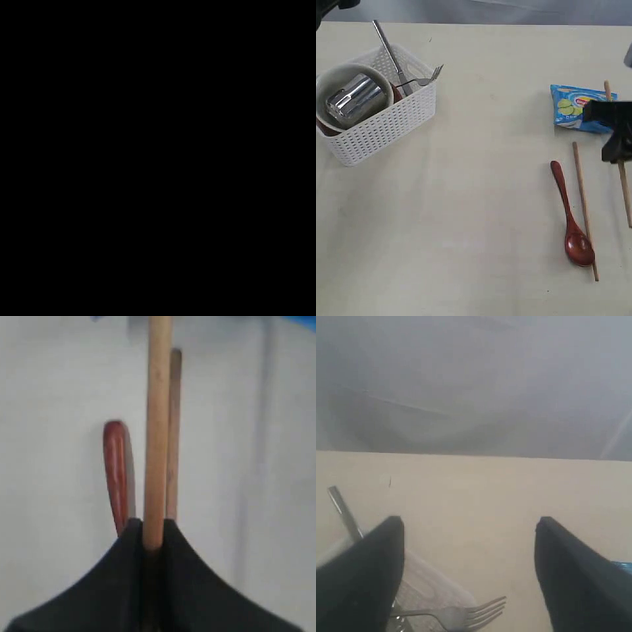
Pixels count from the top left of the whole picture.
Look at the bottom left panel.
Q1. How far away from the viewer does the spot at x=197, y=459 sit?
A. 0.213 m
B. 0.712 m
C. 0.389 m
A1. A

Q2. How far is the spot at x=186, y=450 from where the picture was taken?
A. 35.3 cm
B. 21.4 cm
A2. B

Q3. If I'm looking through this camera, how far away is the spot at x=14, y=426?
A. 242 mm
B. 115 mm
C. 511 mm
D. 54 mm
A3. A

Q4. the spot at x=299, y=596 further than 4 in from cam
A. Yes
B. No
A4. A

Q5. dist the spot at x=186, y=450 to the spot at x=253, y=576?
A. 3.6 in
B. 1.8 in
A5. A

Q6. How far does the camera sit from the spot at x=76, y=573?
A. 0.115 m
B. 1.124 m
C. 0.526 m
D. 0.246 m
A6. D

